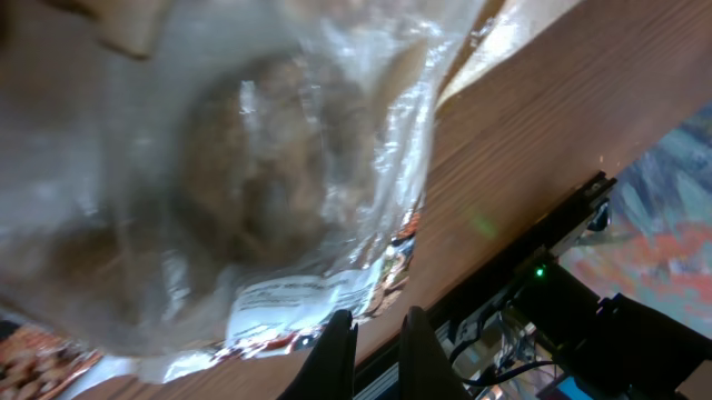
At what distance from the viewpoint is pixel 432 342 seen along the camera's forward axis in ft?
0.248

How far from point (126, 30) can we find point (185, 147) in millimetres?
31

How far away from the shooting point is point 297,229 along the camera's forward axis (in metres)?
0.124

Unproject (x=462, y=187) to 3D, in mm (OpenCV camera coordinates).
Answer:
(62, -8, 215)

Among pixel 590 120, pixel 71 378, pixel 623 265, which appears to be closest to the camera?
pixel 71 378

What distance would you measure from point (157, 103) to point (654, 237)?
1030mm

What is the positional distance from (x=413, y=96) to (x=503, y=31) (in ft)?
0.172

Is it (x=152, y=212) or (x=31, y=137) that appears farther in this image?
(x=152, y=212)

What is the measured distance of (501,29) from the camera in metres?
0.147

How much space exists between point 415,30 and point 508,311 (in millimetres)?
313

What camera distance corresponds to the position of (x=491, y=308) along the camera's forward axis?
340 millimetres

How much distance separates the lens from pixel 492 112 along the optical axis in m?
0.182

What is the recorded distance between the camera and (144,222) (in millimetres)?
102

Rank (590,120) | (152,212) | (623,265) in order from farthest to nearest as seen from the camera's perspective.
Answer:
(623,265), (590,120), (152,212)

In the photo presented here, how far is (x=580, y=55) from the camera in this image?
0.198 metres

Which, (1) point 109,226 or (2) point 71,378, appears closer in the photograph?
(1) point 109,226

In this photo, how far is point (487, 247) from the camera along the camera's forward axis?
0.319 metres

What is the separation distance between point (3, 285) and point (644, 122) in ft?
1.586

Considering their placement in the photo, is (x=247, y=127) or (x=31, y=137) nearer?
(x=31, y=137)

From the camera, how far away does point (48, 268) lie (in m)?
0.095

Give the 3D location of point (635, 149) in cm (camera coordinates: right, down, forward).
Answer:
(32.3, -6.0, 41.6)

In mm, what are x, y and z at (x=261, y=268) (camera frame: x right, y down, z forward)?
(-33, 23, 124)

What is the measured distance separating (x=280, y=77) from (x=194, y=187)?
4.1cm
